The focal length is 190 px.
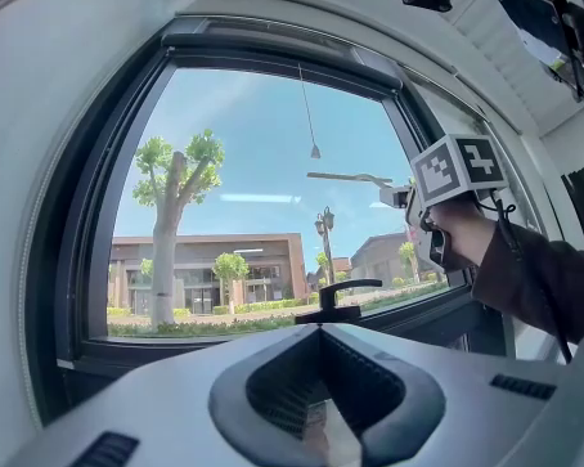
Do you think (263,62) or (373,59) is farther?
(373,59)

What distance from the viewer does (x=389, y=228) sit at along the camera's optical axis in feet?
1.472

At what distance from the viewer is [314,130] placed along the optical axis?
49.3cm

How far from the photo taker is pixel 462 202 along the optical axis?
18.2cm

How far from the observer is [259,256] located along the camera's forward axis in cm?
35.6

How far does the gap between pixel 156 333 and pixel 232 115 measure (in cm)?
49.8

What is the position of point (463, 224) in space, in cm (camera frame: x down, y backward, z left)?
(-1.0, -17.9, -20.1)

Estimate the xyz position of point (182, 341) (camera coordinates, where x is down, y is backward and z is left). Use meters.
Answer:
(0.154, -0.247, 0.161)

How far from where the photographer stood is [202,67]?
0.479 meters

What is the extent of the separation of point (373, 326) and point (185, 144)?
52.6cm

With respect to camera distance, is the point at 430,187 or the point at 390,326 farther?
the point at 390,326

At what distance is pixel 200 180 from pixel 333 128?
15.36 inches

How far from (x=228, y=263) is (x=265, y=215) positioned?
116mm

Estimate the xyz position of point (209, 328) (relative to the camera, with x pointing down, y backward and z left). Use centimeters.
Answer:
(15.2, -29.1, 13.6)

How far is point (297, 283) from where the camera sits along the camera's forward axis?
0.353 meters

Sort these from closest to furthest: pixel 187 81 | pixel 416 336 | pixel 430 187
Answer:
pixel 430 187, pixel 416 336, pixel 187 81

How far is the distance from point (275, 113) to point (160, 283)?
47.6 centimetres

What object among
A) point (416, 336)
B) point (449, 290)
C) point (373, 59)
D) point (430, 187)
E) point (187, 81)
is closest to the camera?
point (430, 187)

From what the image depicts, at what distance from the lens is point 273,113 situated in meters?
0.478

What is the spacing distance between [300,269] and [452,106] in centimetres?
220.8

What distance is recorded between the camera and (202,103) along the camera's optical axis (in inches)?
17.48

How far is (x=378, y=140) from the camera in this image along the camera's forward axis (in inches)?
21.87

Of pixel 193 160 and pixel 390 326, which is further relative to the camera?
pixel 193 160
